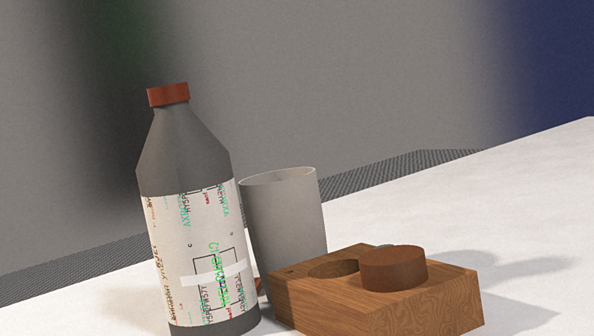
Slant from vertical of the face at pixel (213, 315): 0 deg
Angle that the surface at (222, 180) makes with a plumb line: 1 deg
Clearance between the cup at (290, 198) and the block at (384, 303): 0.4 cm
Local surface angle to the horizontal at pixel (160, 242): 90 deg
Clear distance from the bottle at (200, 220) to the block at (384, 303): 1.2 cm
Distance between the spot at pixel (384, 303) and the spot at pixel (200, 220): 14.7 cm
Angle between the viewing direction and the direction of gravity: 82 deg
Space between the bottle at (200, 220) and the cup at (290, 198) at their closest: 1.0 cm
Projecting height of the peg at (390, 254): 1.8 cm
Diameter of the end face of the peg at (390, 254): 4.3 cm
